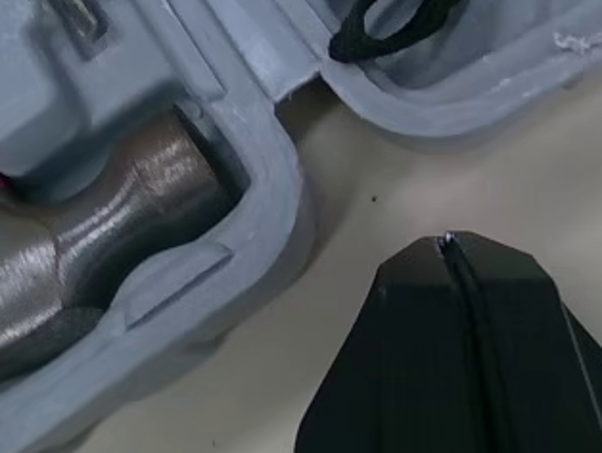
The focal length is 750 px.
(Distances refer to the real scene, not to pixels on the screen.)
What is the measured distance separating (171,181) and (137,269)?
0.014 metres

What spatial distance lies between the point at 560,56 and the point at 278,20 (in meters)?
0.039

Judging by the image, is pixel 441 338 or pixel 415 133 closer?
pixel 441 338

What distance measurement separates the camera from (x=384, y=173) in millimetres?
113

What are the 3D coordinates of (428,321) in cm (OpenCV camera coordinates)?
(1.3, 0.9, 7.3)

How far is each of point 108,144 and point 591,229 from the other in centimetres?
7.2

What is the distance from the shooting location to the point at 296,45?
0.339 ft

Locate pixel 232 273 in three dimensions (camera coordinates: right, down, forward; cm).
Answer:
(-0.9, 0.6, 10.1)

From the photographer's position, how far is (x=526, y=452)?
0.196 ft

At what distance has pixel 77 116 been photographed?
0.371 feet

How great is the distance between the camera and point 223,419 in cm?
11.1

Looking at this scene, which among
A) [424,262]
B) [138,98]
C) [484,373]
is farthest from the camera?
[138,98]

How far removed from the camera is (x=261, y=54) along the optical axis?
0.339 ft

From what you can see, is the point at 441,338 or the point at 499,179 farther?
the point at 499,179

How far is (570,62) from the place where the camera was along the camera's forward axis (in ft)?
0.315

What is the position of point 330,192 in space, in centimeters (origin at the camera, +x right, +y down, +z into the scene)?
(0.5, -0.5, 11.5)

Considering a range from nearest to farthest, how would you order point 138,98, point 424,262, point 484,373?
point 484,373
point 424,262
point 138,98

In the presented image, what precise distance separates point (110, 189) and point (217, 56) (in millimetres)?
24

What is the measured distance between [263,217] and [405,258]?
0.020 m

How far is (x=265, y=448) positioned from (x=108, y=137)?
51 mm

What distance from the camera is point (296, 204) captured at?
0.099m

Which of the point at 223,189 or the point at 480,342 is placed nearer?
the point at 480,342

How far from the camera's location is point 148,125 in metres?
0.109
